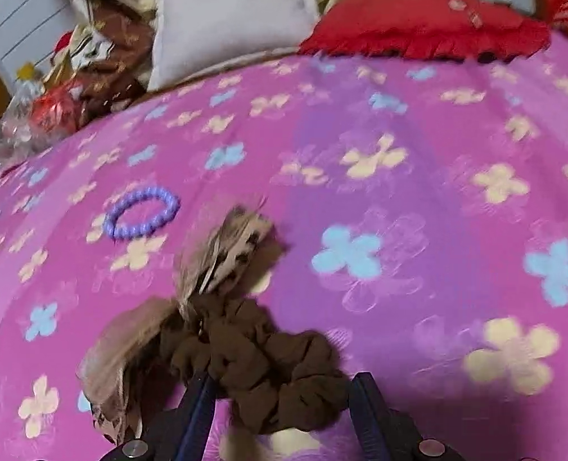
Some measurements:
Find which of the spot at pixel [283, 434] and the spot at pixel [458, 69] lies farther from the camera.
The spot at pixel [458, 69]
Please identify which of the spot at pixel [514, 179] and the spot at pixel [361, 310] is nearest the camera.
The spot at pixel [361, 310]
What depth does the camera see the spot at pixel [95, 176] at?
369 mm
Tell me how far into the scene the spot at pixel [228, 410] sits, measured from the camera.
129 mm
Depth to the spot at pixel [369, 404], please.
89 mm
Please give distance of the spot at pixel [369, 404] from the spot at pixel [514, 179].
182 mm
